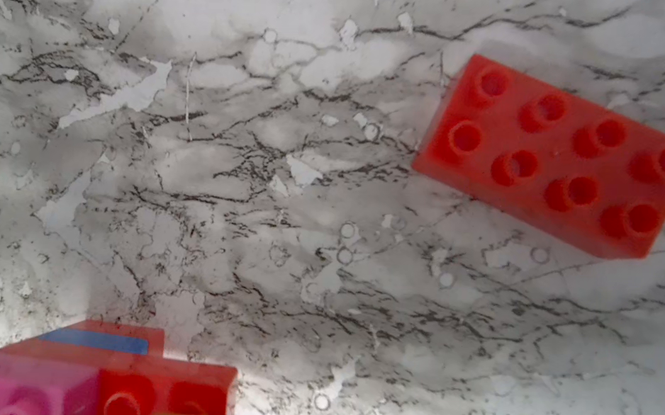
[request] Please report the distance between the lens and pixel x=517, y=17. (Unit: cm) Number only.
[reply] 18.3
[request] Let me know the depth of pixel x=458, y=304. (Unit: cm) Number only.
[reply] 17.2
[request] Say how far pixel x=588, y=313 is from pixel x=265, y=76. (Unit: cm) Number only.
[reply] 12.9
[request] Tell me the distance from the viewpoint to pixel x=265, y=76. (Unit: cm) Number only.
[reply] 17.5
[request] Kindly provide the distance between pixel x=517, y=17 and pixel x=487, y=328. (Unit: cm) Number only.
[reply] 9.7
